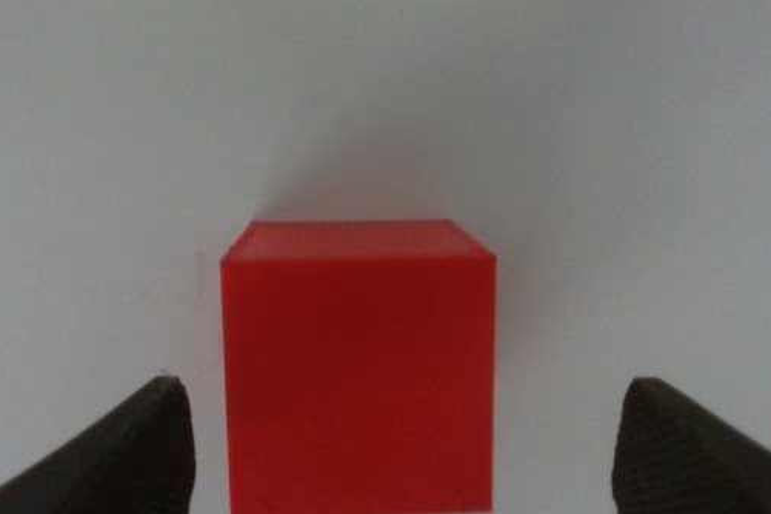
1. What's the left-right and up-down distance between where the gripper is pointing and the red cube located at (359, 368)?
0.3 inches to the left, 0.4 inches up
